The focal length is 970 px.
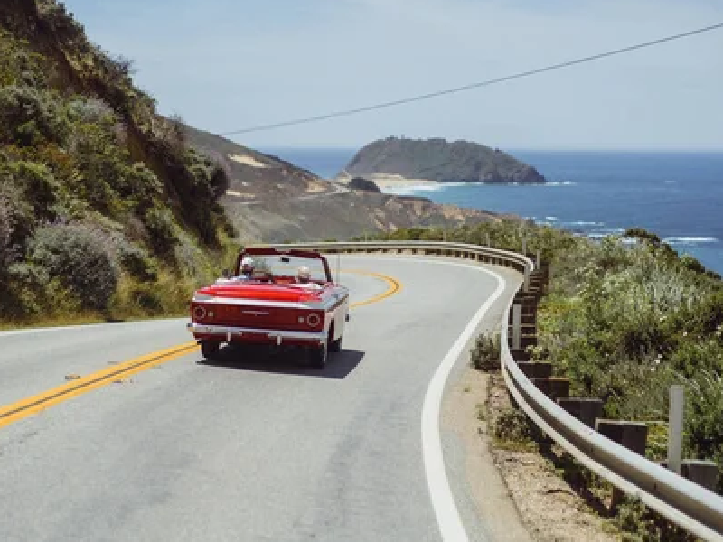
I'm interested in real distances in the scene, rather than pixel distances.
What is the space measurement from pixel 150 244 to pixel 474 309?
350 inches

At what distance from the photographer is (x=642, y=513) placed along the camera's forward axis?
622cm

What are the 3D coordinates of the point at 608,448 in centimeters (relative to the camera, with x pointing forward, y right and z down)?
(645, 161, 116)

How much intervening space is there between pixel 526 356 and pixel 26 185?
12.5 meters

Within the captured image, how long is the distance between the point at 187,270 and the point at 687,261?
43.6 feet

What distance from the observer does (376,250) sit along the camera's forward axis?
50.6m

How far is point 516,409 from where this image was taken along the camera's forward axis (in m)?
10.1

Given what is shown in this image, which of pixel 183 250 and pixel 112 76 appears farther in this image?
pixel 112 76

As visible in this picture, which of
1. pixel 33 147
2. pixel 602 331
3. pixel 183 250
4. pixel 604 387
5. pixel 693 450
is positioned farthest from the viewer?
pixel 183 250

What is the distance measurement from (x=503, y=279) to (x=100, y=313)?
16435 mm

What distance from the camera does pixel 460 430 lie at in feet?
30.8

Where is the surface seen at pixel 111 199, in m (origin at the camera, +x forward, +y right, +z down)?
(24.30, -6.36, -1.81)

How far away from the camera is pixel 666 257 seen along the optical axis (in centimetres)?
2618

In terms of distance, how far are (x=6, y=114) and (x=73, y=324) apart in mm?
7693

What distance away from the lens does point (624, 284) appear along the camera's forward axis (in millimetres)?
18792

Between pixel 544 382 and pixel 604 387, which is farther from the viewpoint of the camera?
pixel 604 387

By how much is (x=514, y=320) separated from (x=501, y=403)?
58.0 inches

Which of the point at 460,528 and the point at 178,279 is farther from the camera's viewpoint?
the point at 178,279

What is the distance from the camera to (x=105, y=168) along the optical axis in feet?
84.2

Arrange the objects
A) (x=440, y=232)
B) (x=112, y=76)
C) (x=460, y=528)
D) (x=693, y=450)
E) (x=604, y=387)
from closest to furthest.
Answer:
1. (x=460, y=528)
2. (x=693, y=450)
3. (x=604, y=387)
4. (x=112, y=76)
5. (x=440, y=232)

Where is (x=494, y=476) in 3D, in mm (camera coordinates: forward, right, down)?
(7783, 1052, 1629)

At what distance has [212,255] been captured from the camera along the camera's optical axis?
3397 centimetres

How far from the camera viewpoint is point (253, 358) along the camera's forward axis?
12.6 metres
